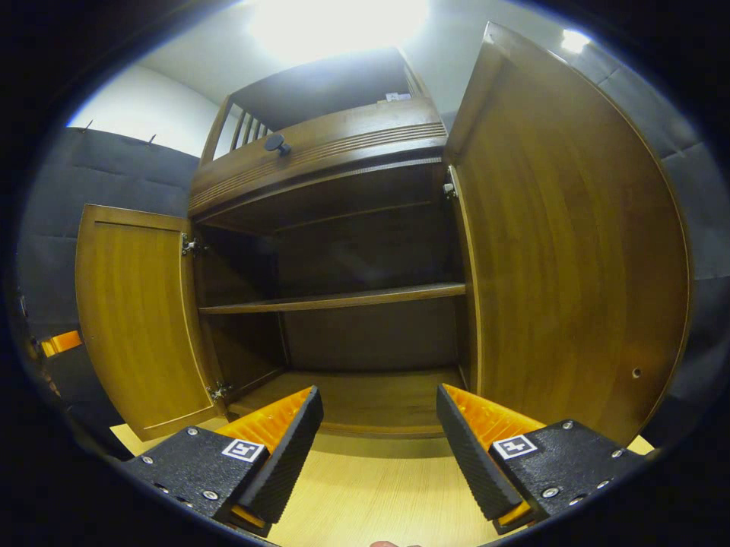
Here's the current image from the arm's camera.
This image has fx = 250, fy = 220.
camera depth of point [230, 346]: 48.5 cm.
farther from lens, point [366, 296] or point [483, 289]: Point [366, 296].
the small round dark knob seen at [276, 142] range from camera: 32.7 cm.
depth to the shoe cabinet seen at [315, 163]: 33.5 cm.
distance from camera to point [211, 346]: 43.1 cm.
